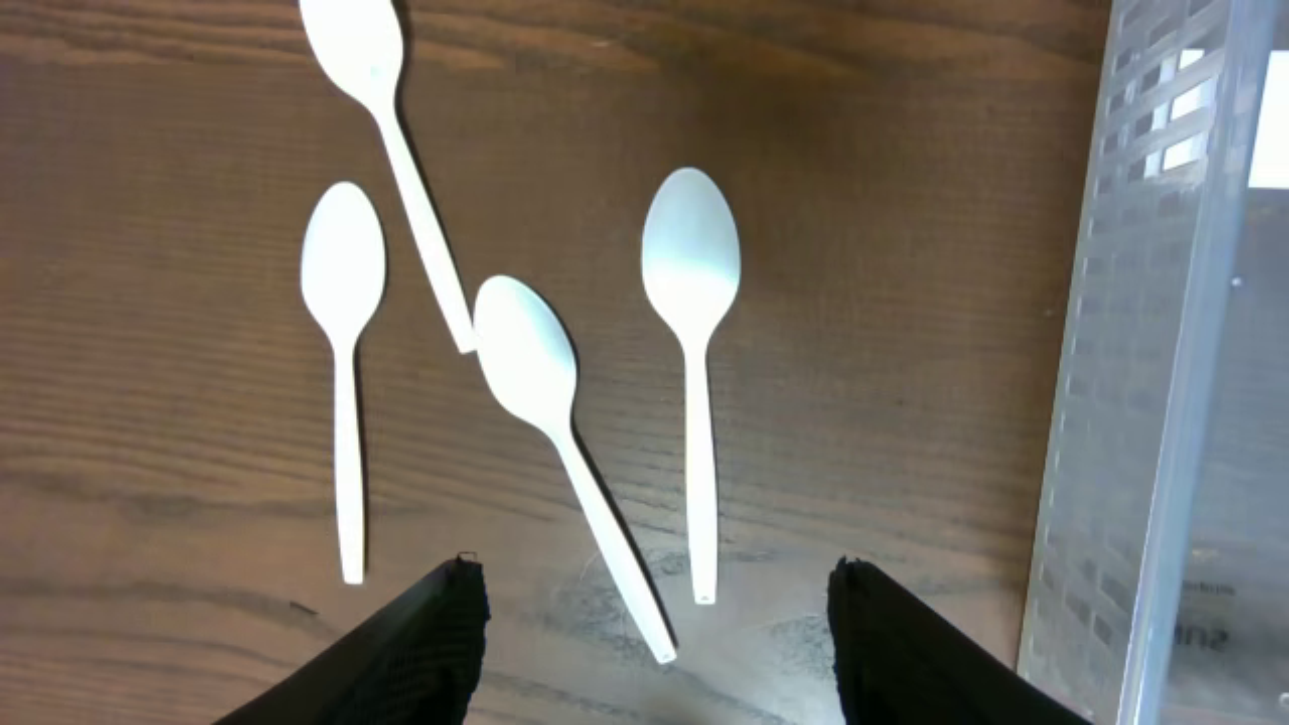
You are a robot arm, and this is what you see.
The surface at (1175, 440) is 9 cm above the table.
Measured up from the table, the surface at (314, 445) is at 0 cm.
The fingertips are 16 cm off the table.
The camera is 25 cm above the table.
